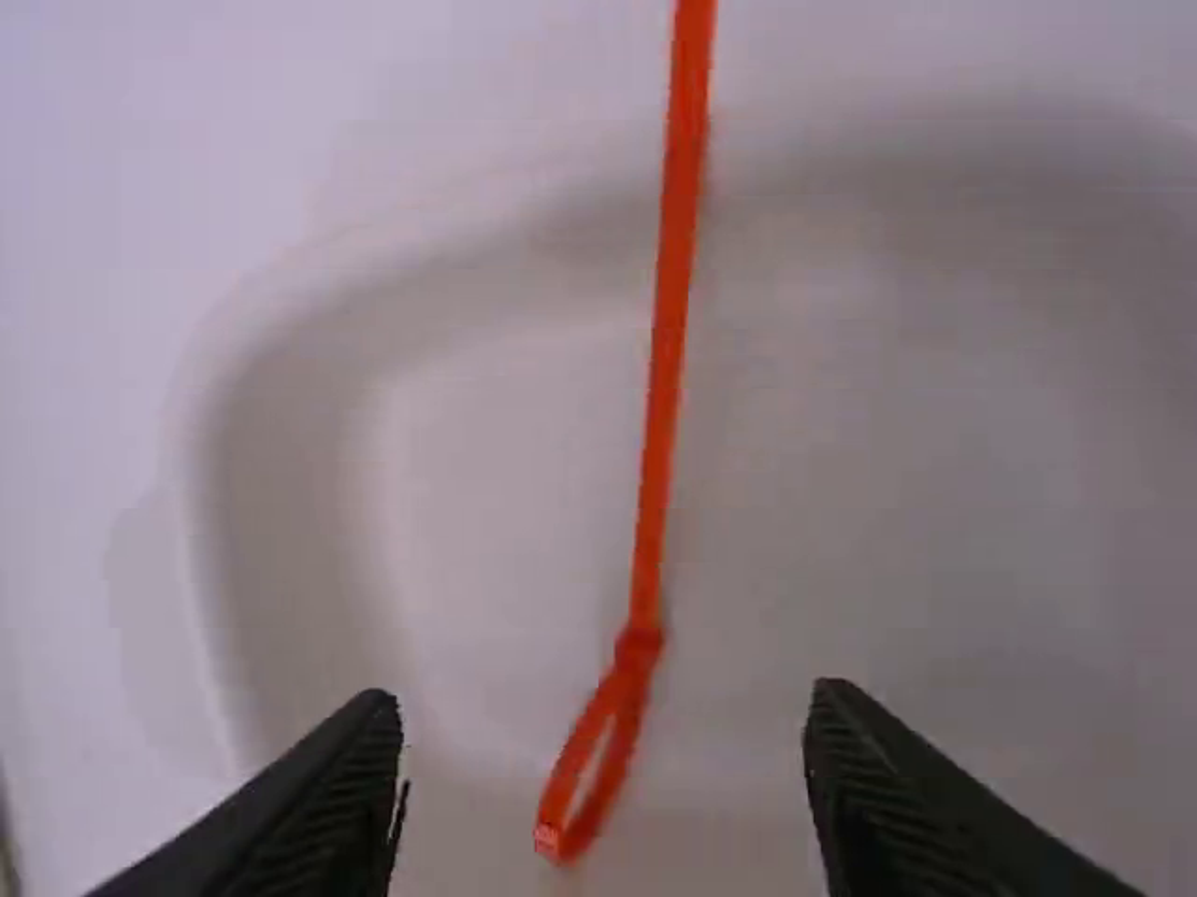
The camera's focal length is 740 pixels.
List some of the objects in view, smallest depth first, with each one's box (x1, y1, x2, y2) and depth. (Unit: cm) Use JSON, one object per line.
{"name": "white plastic tray", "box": [181, 97, 1197, 895], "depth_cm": 13.8}
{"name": "orange cord", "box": [533, 0, 716, 863], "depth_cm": 16.7}

